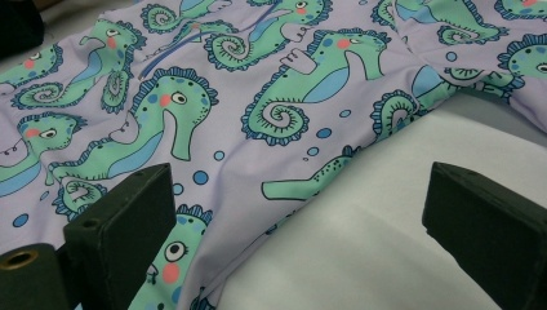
1. How far back from the lens is the spot at pixel column 58, row 169? Tell me briefly.
15.6 cm, roughly.
2. What is the depth separation between the spot at pixel column 520, row 58 and the spot at pixel column 178, row 32, the farther of the two? Tell me briefly.
Roughly 6.8 cm farther from the camera.
3. Work out how far the spot at pixel column 38, row 160 is from the camera's viewpoint. Tell me briefly.
Roughly 16.8 cm from the viewpoint.
